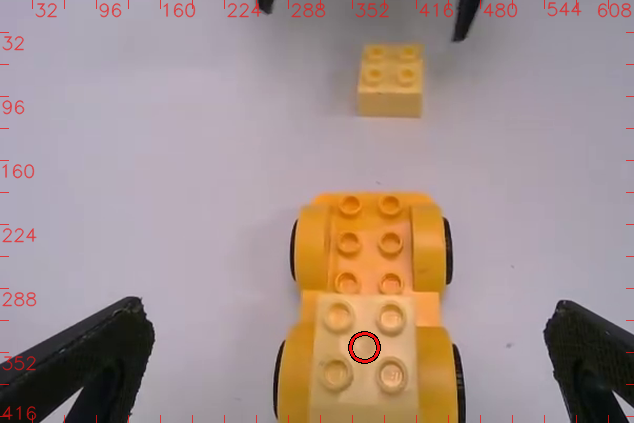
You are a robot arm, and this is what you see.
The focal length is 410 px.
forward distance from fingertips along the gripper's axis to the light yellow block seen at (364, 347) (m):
0.018
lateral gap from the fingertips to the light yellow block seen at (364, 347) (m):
0.005 to the right
